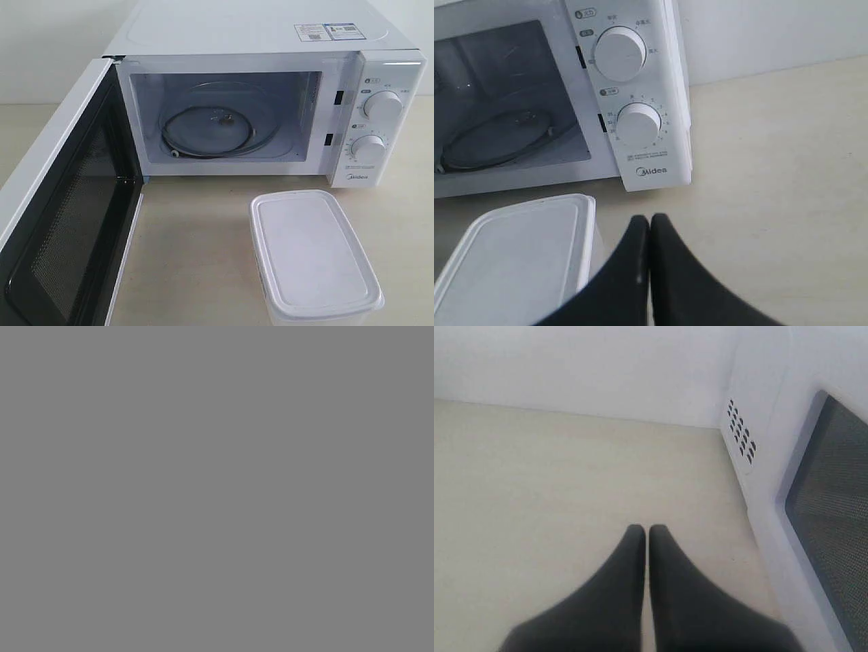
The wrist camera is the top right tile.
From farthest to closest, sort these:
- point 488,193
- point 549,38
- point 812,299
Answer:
point 488,193, point 549,38, point 812,299

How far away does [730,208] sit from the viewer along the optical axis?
14.42 inches

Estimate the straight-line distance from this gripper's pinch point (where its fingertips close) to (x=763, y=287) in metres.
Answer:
0.20

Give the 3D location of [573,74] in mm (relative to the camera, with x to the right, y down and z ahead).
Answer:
(-80, -78, 355)

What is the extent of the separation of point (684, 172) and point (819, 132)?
205 mm

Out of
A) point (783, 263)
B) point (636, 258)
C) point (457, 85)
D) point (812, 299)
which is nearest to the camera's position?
point (636, 258)

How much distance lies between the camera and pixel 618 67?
0.30 meters

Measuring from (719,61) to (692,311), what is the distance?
2.031ft

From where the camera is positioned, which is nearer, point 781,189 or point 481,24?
point 481,24

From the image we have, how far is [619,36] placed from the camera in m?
0.29

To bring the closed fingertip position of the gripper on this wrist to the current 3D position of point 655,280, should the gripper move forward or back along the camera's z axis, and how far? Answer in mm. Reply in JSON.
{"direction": "back", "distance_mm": 25}

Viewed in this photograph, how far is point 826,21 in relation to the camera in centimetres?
58.6

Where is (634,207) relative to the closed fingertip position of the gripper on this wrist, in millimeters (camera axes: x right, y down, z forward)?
(-18, 38, 283)

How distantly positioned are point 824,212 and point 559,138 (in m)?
0.35

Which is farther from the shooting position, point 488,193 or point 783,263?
point 488,193

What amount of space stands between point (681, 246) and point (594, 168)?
13.61 inches

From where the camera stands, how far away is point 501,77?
612mm

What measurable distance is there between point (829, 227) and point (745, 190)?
0.307 feet

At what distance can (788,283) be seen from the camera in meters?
0.28

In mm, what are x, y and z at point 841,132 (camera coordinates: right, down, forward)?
(248, -22, 438)

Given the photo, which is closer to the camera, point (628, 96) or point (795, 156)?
point (628, 96)

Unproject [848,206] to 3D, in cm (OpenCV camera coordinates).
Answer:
(19.6, 5.7, 33.3)

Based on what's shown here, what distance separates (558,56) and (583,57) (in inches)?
1.86

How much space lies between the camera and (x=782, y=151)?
432mm

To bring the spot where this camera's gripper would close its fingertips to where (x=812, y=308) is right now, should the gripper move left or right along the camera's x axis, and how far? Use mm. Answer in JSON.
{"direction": "right", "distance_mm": 125}

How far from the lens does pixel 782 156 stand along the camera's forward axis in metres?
0.42

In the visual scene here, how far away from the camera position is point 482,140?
0.52 m
